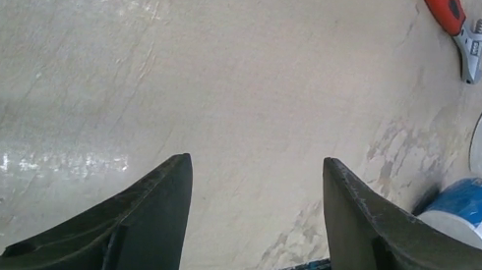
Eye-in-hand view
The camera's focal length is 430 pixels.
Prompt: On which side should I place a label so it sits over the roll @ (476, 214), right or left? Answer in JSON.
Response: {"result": "right"}

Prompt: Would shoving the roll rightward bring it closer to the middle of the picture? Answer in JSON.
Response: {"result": "no"}

